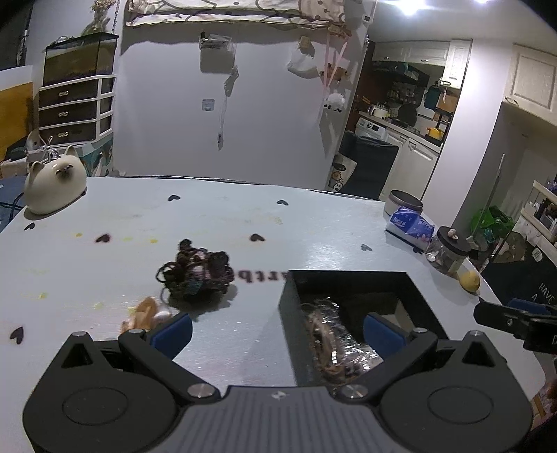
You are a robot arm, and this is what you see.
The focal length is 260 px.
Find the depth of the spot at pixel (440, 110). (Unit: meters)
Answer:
Roughly 1.773 m.
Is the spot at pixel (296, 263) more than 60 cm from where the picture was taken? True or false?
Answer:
False.
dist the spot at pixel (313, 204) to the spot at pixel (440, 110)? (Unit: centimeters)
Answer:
Just about 216.6 cm.
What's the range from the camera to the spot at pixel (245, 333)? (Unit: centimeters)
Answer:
That's 32.1 cm.
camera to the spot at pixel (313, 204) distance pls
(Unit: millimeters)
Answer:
Its depth is about 657 mm.
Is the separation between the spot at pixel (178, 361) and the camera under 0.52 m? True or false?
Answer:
True.
